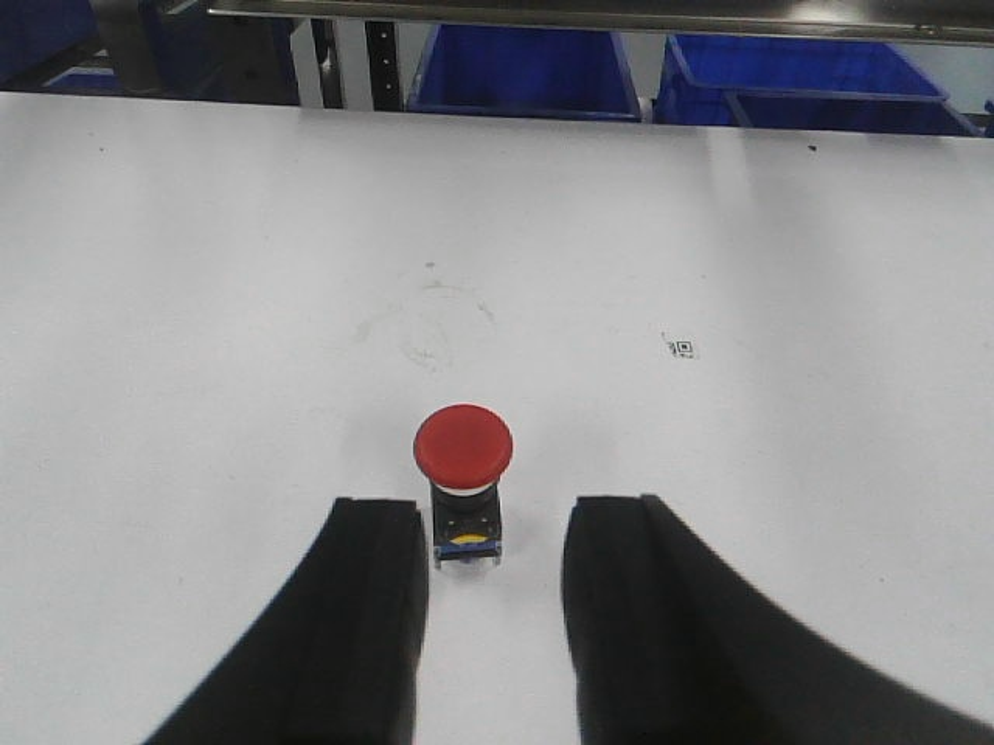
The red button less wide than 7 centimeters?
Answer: yes
